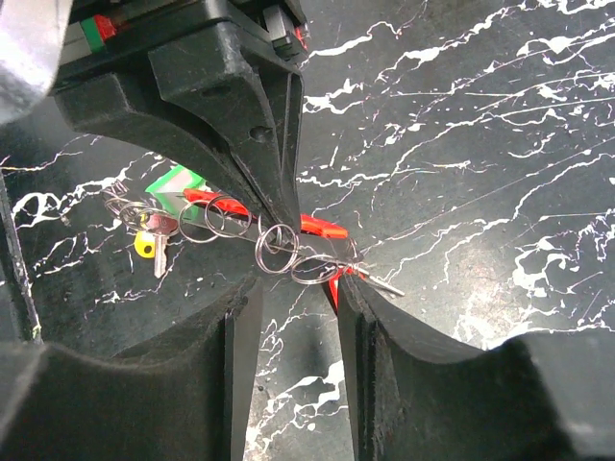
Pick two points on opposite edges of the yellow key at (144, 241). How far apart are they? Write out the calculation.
Physical size: about 1.8 cm
Edge pixels: (144, 231), (144, 257)
Size in pixels = 257 - 231 = 26 px
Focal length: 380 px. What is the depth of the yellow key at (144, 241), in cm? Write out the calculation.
Distance = focal length * physical size / size in pixels = 380 * 1.8 / 26 = 26.3 cm
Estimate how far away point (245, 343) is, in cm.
12.2
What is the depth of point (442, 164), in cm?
27.8
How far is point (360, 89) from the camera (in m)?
0.298
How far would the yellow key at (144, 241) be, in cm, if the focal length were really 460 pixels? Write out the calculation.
Distance = focal length * physical size / size in pixels = 460 * 1.8 / 26 = 31.8 cm
